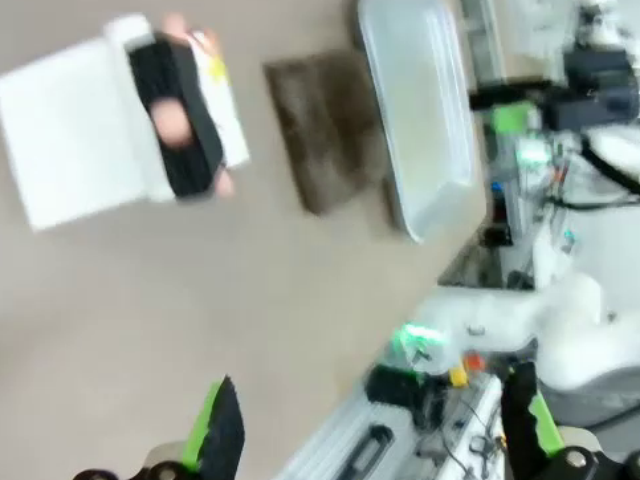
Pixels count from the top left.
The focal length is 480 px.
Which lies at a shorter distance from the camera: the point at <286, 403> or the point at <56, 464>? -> the point at <56, 464>
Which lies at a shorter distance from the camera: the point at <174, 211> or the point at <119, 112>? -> the point at <119, 112>
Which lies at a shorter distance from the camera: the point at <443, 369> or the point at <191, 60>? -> the point at <191, 60>
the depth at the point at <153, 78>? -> 7.8 inches
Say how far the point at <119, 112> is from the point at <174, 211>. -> 4.9 inches
